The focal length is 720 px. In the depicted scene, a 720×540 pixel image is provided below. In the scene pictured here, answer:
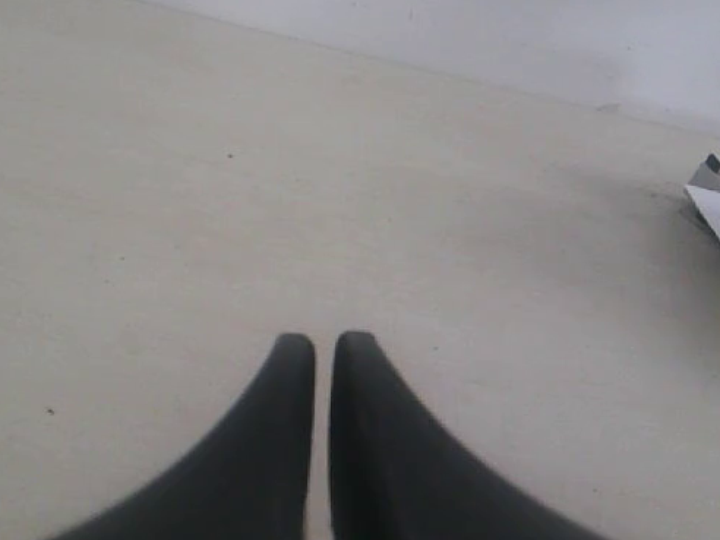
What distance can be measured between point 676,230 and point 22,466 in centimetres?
47.5

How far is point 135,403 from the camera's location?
12.02 inches

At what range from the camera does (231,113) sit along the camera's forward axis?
0.512 meters

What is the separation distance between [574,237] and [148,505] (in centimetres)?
47.0

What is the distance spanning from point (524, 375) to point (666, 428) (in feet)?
0.247

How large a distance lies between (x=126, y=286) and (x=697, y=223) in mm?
440

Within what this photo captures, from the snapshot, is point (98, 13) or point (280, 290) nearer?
point (280, 290)

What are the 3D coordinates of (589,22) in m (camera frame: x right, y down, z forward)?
(0.212, -0.230, 0.666)

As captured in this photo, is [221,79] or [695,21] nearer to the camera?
[221,79]

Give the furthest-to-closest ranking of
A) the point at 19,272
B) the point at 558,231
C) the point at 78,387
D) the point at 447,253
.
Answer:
1. the point at 558,231
2. the point at 447,253
3. the point at 19,272
4. the point at 78,387

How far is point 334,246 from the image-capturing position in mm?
424

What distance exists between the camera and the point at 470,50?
2.214 feet

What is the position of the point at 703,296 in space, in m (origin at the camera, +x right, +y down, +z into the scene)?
(0.228, 0.017, 0.495)

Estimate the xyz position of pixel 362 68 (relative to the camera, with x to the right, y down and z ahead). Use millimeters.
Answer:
(2, -182, 639)

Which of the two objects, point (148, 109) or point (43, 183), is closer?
point (43, 183)

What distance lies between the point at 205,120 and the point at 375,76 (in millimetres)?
196

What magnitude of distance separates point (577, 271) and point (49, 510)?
0.341 meters

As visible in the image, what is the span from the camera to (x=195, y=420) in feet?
1.008

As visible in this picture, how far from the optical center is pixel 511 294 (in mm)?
436

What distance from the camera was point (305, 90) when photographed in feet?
1.887

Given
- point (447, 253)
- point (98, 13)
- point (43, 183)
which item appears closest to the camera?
point (43, 183)

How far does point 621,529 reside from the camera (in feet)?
1.073

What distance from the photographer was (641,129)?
2.289 feet
